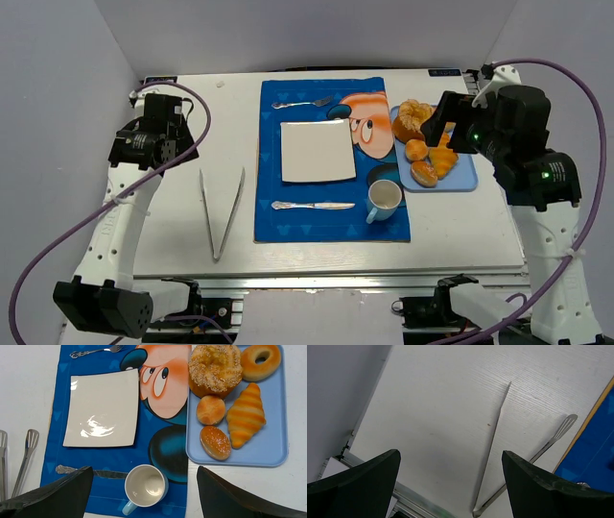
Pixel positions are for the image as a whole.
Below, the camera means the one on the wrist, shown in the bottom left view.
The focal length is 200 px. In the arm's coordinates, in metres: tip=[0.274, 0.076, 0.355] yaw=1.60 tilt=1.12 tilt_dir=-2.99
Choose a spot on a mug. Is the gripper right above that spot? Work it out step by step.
Mug: pixel (146, 486)
Where the gripper would land: (185, 485)
Error right in the image ≈ -0.092 m
Error up in the image ≈ -0.003 m
Image right, in the arm's axes = (cos(yaw), sin(yaw)) = (cos(1.60), sin(1.60)) = (-0.029, 1.000)
Image up, in the arm's axes = (-sin(yaw), cos(yaw)) = (-1.000, -0.029)
Move = error right · image right + error up · image up = -0.092 · (-0.029, 1.000) + (-0.003) · (-1.000, -0.029) = (0.006, -0.092) m
Target = tip + move = (0.274, 0.076) + (0.006, -0.092) = (0.280, -0.016) m
Length of the move = √(0.006² + (-0.092)²) = 0.092 m
Lined up (within 0.02 m)? 0.092 ≥ 0.02, so no
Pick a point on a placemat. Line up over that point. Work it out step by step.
Placemat: pixel (165, 433)
Where the gripper would land: (185, 485)
Error right in the image ≈ -0.047 m
Error up in the image ≈ 0.129 m
Image right, in the arm's axes = (cos(yaw), sin(yaw)) = (cos(1.60), sin(1.60)) = (-0.029, 1.000)
Image up, in the arm's axes = (-sin(yaw), cos(yaw)) = (-1.000, -0.029)
Move = error right · image right + error up · image up = -0.047 · (-0.029, 1.000) + 0.129 · (-1.000, -0.029) = (-0.128, -0.051) m
Target = tip + move = (0.274, 0.076) + (-0.128, -0.051) = (0.146, 0.025) m
Length of the move = √((-0.128)² + (-0.051)²) = 0.138 m
Already lined up (within 0.02 m)? 0.138 ≥ 0.02, so no
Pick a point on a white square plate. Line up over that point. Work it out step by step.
White square plate: pixel (103, 407)
Where the gripper would land: (185, 485)
Error right in the image ≈ -0.218 m
Error up in the image ≈ 0.209 m
Image right, in the arm's axes = (cos(yaw), sin(yaw)) = (cos(1.60), sin(1.60)) = (-0.029, 1.000)
Image up, in the arm's axes = (-sin(yaw), cos(yaw)) = (-1.000, -0.029)
Move = error right · image right + error up · image up = -0.218 · (-0.029, 1.000) + 0.209 · (-1.000, -0.029) = (-0.203, -0.224) m
Target = tip + move = (0.274, 0.076) + (-0.203, -0.224) = (0.071, -0.148) m
Length of the move = √((-0.203)² + (-0.224)²) = 0.302 m
Already lined up (within 0.02 m)? 0.302 ≥ 0.02, so no
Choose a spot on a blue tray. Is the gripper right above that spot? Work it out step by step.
Blue tray: pixel (275, 457)
Where the gripper would land: (185, 485)
Error right in the image ≈ 0.199 m
Error up in the image ≈ 0.061 m
Image right, in the arm's axes = (cos(yaw), sin(yaw)) = (cos(1.60), sin(1.60)) = (-0.029, 1.000)
Image up, in the arm's axes = (-sin(yaw), cos(yaw)) = (-1.000, -0.029)
Move = error right · image right + error up · image up = 0.199 · (-0.029, 1.000) + 0.061 · (-1.000, -0.029) = (-0.067, 0.197) m
Target = tip + move = (0.274, 0.076) + (-0.067, 0.197) = (0.207, 0.273) m
Length of the move = √((-0.067)² + 0.197²) = 0.208 m
Lined up (within 0.02 m)? 0.208 ≥ 0.02, so no
